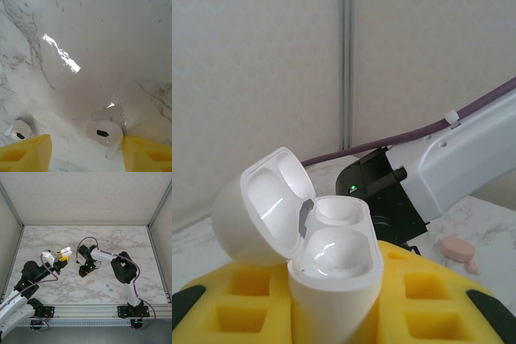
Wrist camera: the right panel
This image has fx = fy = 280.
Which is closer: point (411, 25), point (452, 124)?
Going with point (452, 124).
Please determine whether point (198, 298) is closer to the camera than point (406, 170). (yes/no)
yes
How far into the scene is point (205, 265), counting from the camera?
The depth is 51.6 centimetres.
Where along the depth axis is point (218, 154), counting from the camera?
65.5 centimetres, roughly.
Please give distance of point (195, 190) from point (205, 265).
Just about 19.7 centimetres.
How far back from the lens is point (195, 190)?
I'd say 63.6 centimetres.
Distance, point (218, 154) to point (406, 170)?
56.0 centimetres or so.
